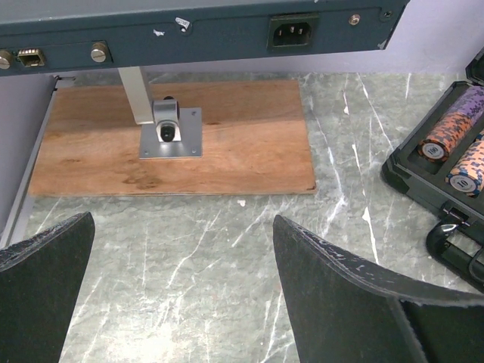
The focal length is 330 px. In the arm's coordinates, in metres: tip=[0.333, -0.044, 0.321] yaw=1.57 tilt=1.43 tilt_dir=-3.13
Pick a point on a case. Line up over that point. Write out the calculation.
Case: pixel (415, 175)
Going straight down, the gripper lands at: (200, 323)
Error right in the picture ≈ 0.289 m
Error up in the picture ≈ 0.175 m
Picture right, in the arm's axes = (cos(yaw), sin(yaw)) = (cos(1.57), sin(1.57)) = (0.001, 1.000)
Picture up, in the arm's axes = (-sin(yaw), cos(yaw)) = (-1.000, 0.001)
Move = error right × picture right + error up × picture up = 0.289 × (0.001, 1.000) + 0.175 × (-1.000, 0.001) = (-0.175, 0.289) m
Target = tip + move = (0.333, -0.044) + (-0.175, 0.289) = (0.158, 0.245) m
Distance to move = √((-0.175)² + 0.289²) = 0.338 m
Lined up before moving (within 0.02 m)? 0.338 ≥ 0.02, so no
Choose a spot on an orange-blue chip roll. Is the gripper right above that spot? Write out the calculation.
Orange-blue chip roll: pixel (470, 173)
Going straight down, the gripper lands at: (200, 323)
Error right in the picture ≈ 0.345 m
Error up in the picture ≈ 0.166 m
Picture right, in the arm's axes = (cos(yaw), sin(yaw)) = (cos(1.57), sin(1.57)) = (0.001, 1.000)
Picture up, in the arm's axes = (-sin(yaw), cos(yaw)) = (-1.000, 0.001)
Move = error right × picture right + error up × picture up = 0.345 × (0.001, 1.000) + 0.166 × (-1.000, 0.001) = (-0.166, 0.345) m
Target = tip + move = (0.333, -0.044) + (-0.166, 0.345) = (0.167, 0.301) m
Distance to move = √((-0.166)² + 0.345²) = 0.383 m
Lined up (within 0.02 m)? 0.383 ≥ 0.02, so no
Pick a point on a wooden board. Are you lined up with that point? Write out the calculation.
Wooden board: pixel (255, 162)
Going straight down, the gripper lands at: (200, 323)
Error right in the picture ≈ 0.084 m
Error up in the picture ≈ 0.229 m
Picture right, in the arm's axes = (cos(yaw), sin(yaw)) = (cos(1.57), sin(1.57)) = (0.001, 1.000)
Picture up, in the arm's axes = (-sin(yaw), cos(yaw)) = (-1.000, 0.001)
Move = error right × picture right + error up × picture up = 0.084 × (0.001, 1.000) + 0.229 × (-1.000, 0.001) = (-0.229, 0.084) m
Target = tip + move = (0.333, -0.044) + (-0.229, 0.084) = (0.104, 0.040) m
Distance to move = √((-0.229)² + 0.084²) = 0.244 m
Lined up (within 0.02 m)? 0.244 ≥ 0.02, so no
